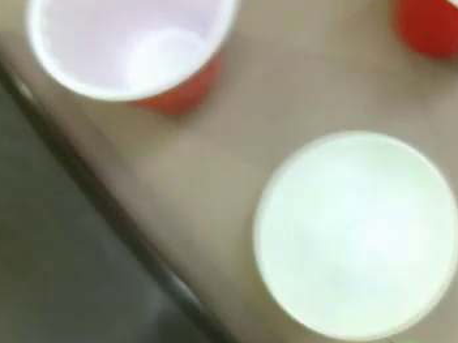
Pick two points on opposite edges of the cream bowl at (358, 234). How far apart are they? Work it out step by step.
Actual size ~ 11.3 cm
Edges: (357, 132), (357, 341)
Apparent size = 341 - 132 = 209 px
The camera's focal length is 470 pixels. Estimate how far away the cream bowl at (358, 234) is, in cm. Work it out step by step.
Distance = focal length * actual size / apparent size = 470 * 11.3 / 209 = 25.4 cm
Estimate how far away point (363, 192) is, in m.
0.25
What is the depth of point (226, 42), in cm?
30.5
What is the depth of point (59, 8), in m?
0.22
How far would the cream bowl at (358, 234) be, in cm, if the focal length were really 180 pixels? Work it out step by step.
Distance = focal length * actual size / apparent size = 180 * 11.3 / 209 = 9.7 cm
